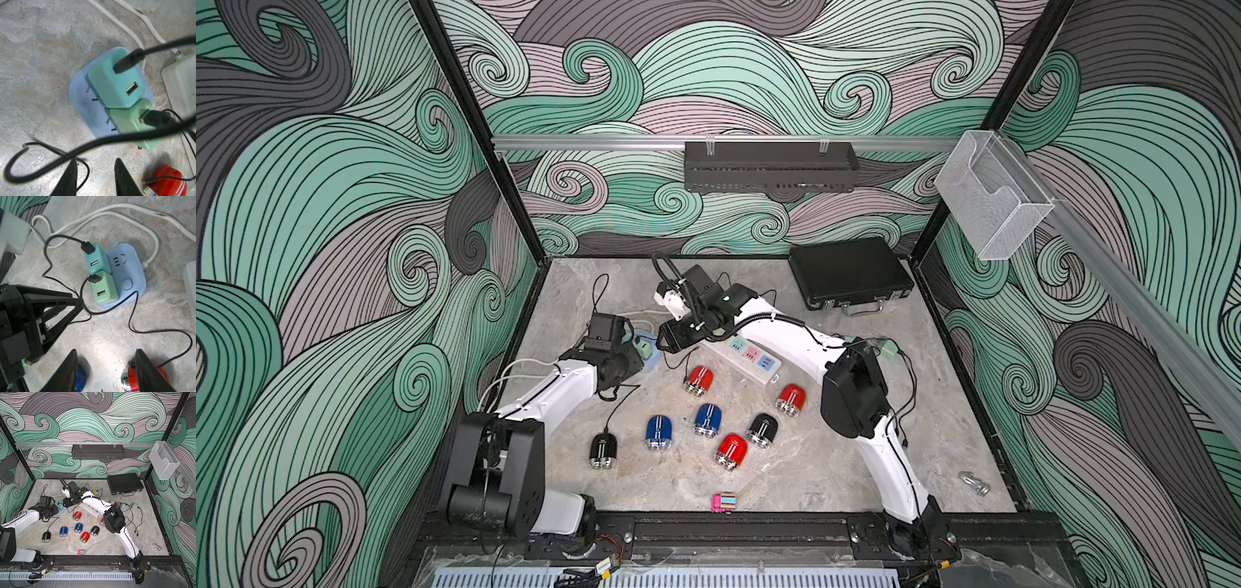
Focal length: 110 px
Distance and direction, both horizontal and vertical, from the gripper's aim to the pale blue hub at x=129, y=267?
1.6in to the right / 1.6in up
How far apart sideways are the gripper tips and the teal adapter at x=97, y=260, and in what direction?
0.4in to the left
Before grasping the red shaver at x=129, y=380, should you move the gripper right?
yes
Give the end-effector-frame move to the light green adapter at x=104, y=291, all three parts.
0.0in to the left / 0.9in up / 3.0in forward
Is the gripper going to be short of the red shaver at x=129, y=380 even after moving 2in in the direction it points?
no
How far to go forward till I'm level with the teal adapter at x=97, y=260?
roughly 3.9in
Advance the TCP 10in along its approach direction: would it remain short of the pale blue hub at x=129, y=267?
no
